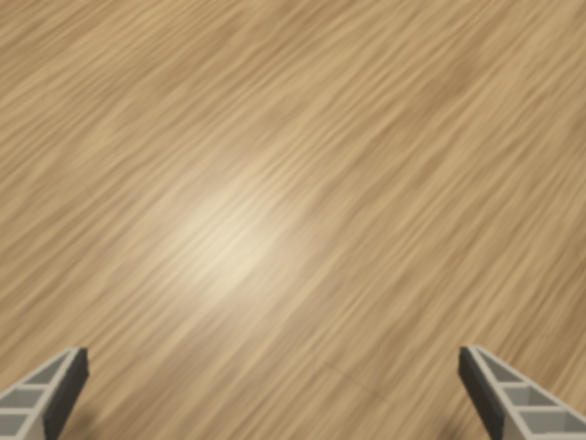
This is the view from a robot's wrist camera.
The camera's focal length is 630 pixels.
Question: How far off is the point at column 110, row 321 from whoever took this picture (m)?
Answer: 0.17 m

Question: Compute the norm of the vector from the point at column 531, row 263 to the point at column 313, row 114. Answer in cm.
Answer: 8 cm

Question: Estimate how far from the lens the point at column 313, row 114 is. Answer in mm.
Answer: 199 mm

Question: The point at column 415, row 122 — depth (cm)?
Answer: 20 cm

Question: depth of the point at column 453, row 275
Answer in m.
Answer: 0.18 m

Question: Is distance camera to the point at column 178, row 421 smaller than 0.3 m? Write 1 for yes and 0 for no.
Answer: 1

